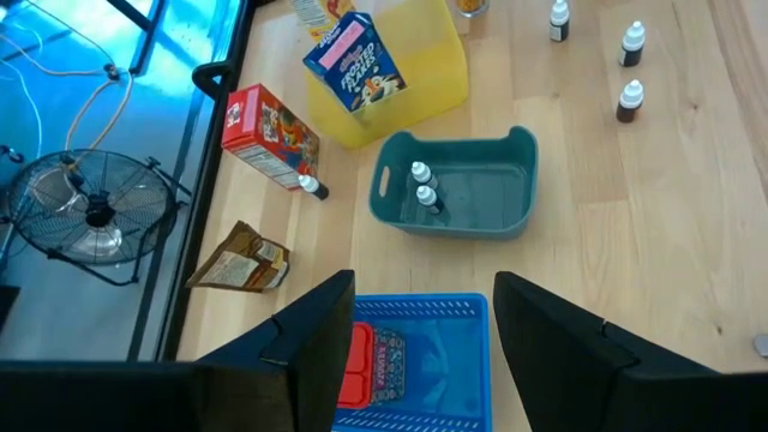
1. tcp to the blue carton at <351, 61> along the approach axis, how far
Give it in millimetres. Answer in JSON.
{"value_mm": 330}
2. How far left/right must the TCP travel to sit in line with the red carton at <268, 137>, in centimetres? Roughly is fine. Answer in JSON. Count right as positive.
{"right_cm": -14}
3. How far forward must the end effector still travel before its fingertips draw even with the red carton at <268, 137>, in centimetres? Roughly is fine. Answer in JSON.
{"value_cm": 33}
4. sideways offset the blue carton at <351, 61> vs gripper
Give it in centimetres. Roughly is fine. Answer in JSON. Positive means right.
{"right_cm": -5}
